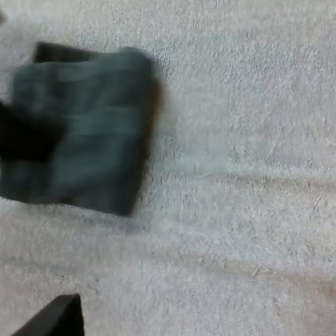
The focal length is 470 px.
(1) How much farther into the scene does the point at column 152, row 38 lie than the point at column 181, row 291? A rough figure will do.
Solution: 76 mm
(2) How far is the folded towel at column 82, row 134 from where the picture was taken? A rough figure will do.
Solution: 433 mm
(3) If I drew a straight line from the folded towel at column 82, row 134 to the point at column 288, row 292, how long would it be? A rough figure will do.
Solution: 224 mm
